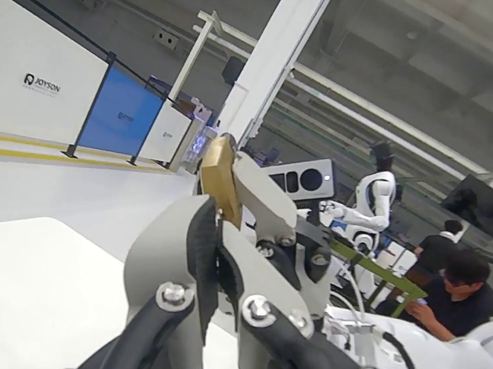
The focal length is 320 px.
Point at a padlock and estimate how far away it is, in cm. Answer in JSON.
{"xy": [219, 186], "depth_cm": 13.9}
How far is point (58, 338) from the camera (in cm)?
40.5
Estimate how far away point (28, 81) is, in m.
2.478
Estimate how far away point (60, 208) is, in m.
2.202
